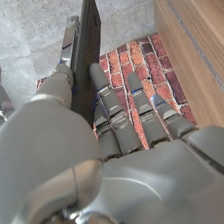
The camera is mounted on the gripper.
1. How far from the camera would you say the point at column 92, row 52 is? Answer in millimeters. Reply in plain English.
In camera coordinates, the point at column 92, row 52 has a depth of 153 millimeters.
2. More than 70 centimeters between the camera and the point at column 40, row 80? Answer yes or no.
yes
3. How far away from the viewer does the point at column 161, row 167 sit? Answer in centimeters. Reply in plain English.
The point at column 161, row 167 appears at a camera distance of 6.0 centimeters.
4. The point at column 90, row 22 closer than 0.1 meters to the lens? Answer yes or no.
no
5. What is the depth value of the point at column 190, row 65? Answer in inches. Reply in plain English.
In camera coordinates, the point at column 190, row 65 has a depth of 19.3 inches.
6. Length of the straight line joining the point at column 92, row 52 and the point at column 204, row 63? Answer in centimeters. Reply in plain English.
In the real scene, the point at column 92, row 52 and the point at column 204, row 63 are separated by 36.9 centimeters, point to point.
